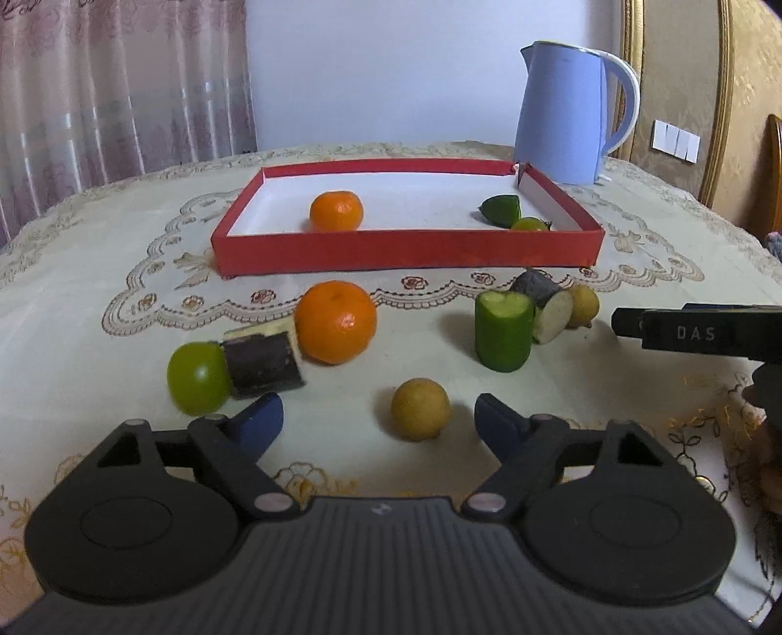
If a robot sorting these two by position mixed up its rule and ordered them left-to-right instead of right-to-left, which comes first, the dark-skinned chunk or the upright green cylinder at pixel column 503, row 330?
the dark-skinned chunk
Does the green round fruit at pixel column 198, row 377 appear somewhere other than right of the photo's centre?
yes
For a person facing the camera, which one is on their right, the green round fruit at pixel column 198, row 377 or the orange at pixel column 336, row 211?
the green round fruit
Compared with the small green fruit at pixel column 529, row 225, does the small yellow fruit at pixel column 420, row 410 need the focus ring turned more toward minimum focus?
yes
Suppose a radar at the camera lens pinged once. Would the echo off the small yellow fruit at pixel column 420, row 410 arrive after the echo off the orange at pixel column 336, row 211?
no
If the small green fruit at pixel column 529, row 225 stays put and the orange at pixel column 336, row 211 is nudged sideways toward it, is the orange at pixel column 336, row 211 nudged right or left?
right
